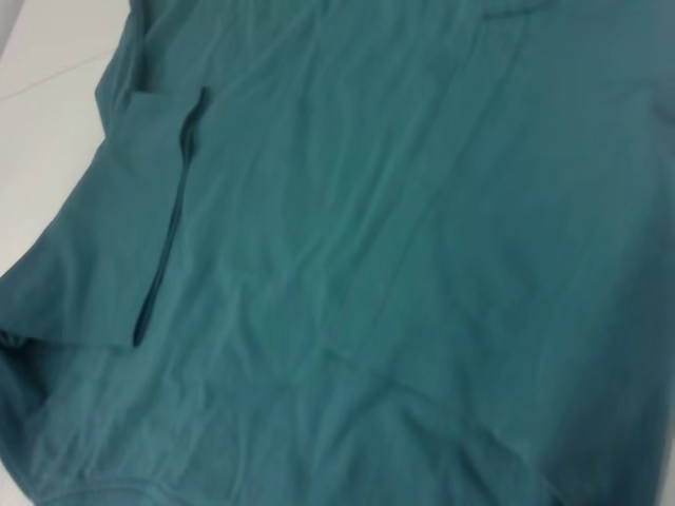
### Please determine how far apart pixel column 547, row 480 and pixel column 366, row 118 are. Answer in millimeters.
198 millimeters.

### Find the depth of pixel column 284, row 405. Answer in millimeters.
297 millimeters.

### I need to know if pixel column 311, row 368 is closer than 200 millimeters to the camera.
Nope.

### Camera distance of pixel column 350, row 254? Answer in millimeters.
306 millimeters.

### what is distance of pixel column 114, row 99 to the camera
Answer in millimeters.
518 millimeters.

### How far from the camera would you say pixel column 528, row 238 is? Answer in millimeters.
251 millimeters.

